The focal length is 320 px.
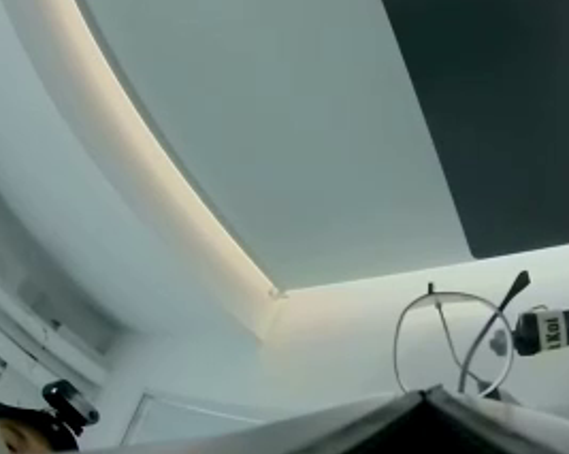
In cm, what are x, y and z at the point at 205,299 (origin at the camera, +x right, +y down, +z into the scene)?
(-25.4, 22.4, 107.9)

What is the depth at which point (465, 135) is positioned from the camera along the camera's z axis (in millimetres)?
370

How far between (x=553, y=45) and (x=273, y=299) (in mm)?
1104

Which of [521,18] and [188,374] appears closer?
[521,18]

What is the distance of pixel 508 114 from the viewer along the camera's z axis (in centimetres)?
32.5

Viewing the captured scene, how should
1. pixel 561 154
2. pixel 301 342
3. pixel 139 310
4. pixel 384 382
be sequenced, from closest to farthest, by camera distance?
1. pixel 561 154
2. pixel 384 382
3. pixel 301 342
4. pixel 139 310

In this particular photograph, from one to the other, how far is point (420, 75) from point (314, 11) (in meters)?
0.276

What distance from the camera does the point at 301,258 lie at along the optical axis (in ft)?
3.202

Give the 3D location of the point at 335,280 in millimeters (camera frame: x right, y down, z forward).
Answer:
(149, 163, 985)

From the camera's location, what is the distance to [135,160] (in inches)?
35.63

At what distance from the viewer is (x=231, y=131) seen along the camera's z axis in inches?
30.26

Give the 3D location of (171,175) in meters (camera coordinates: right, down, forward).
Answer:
(-0.324, -0.141, 0.975)

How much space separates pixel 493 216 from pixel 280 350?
0.806 m

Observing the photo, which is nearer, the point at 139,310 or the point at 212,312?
the point at 212,312

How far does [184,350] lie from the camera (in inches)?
54.55

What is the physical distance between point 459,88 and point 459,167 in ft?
0.388

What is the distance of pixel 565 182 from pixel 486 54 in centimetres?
22.8

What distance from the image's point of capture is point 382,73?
52.8 centimetres

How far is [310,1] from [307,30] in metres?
0.052

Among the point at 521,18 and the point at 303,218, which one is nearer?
the point at 521,18

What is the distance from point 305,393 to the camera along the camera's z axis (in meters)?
0.875

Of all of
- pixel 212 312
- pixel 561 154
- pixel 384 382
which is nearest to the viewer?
pixel 561 154

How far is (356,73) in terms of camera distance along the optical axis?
0.550 m
